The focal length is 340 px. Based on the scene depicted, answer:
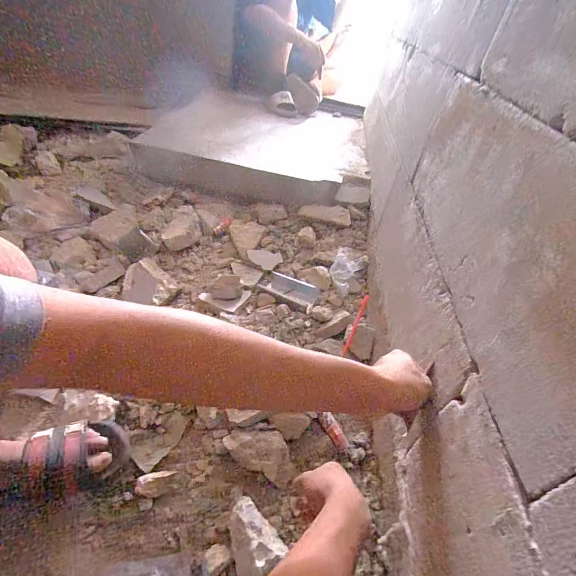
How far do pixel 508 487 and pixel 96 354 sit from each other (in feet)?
1.05

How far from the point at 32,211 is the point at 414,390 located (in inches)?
40.70

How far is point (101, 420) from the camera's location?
58.1 cm

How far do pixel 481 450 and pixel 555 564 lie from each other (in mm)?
96

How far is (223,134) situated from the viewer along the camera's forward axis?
113.9 cm

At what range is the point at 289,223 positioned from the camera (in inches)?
41.48

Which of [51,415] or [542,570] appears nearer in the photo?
[542,570]

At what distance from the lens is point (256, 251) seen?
38.72 inches

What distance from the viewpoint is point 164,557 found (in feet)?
1.58

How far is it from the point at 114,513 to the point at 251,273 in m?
0.59

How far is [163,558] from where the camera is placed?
481 millimetres

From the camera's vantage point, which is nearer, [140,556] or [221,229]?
[140,556]

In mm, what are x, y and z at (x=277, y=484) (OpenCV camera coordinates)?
(-17, 321, 562)

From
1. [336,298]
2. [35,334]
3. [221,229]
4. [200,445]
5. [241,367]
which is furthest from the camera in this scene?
[221,229]

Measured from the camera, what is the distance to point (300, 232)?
3.439ft

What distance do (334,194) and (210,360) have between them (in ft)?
2.92

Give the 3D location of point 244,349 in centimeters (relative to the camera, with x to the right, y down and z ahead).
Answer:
(-3.5, 5.0, 27.9)

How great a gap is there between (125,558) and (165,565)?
0.186ft

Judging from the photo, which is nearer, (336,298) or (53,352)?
(53,352)

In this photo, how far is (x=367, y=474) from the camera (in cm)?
58.7

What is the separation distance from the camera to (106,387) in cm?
24.9

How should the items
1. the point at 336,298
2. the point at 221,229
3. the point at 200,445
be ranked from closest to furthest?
1. the point at 200,445
2. the point at 336,298
3. the point at 221,229

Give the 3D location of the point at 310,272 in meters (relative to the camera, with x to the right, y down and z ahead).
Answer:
(0.062, -0.042, 0.945)
